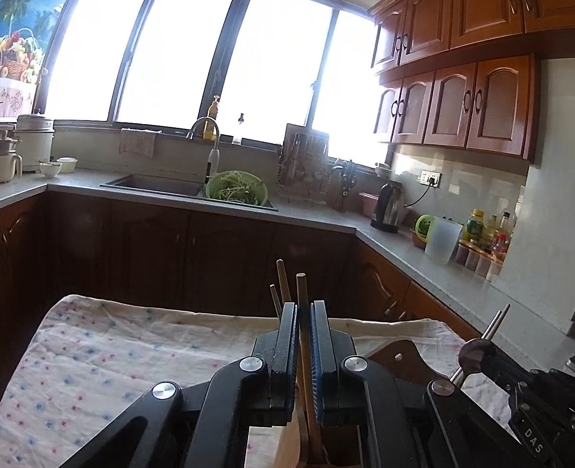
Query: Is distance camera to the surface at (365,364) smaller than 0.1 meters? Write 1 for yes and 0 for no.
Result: 1
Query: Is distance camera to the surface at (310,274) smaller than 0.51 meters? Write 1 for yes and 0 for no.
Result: 0
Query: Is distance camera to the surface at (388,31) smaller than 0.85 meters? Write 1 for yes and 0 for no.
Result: 0
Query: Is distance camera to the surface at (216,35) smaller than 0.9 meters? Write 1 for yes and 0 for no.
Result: 0
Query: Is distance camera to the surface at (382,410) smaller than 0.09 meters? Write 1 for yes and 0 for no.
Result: 1
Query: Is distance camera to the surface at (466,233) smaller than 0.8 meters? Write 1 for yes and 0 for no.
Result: 0
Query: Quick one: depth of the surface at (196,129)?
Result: 1.52 meters
